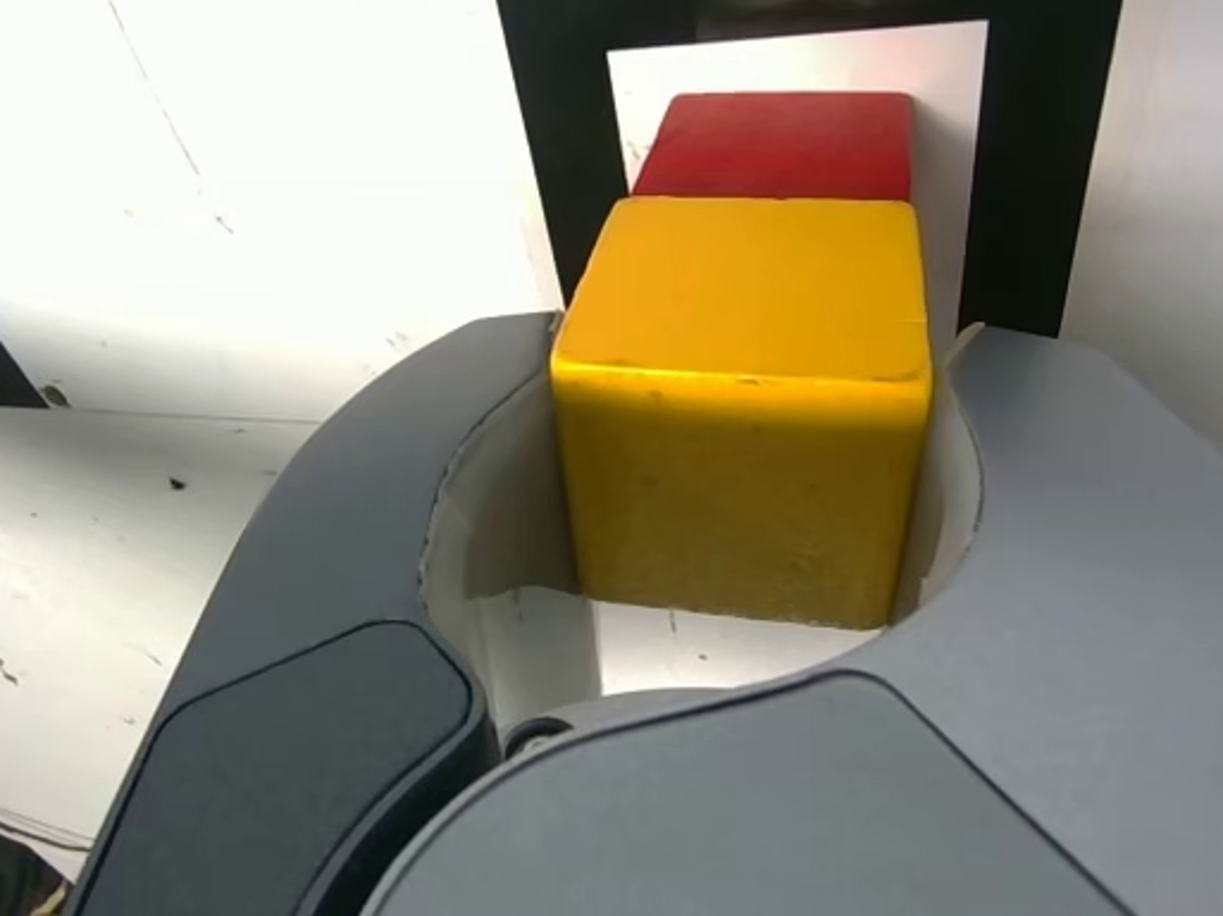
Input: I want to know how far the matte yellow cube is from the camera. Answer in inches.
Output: 3.8 inches
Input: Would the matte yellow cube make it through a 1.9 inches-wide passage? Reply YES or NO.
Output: YES
